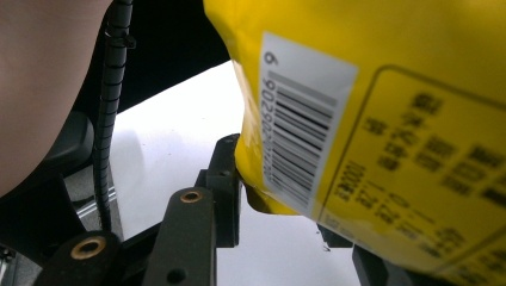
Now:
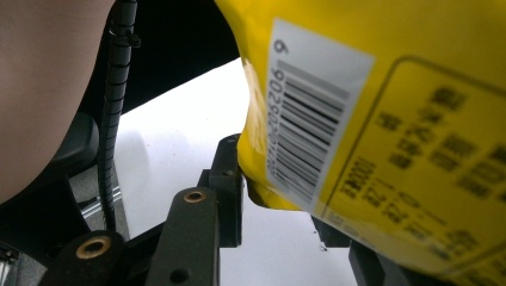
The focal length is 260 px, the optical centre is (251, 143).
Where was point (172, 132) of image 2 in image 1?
[168, 132]
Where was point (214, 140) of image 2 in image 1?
[211, 138]
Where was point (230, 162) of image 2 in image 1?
[228, 162]
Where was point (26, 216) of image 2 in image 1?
[19, 216]
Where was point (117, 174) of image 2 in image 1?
[112, 174]
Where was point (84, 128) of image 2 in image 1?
[78, 127]
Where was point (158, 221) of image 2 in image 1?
[154, 221]
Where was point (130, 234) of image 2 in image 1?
[125, 234]
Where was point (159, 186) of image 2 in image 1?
[154, 186]
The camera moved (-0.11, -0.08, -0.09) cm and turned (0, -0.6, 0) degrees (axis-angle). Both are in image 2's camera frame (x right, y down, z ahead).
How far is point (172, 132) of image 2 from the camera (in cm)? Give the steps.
In image 1: (168, 132)
Lens distortion: small
With the camera's turn undone = (168, 132) rotated by (0, 0.6, 0) degrees = (171, 132)
Shift in x = 171 - 172 = -1 px, too small to triangulate
Depth: about 31.7 cm
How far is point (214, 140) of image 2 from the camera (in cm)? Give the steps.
In image 1: (211, 138)
Lens distortion: small
With the camera's turn undone = (211, 138) rotated by (0, 0.6, 0) degrees = (214, 138)
Shift in y = 138 - 140 = -2 px, too small to triangulate
Depth: about 29.1 cm
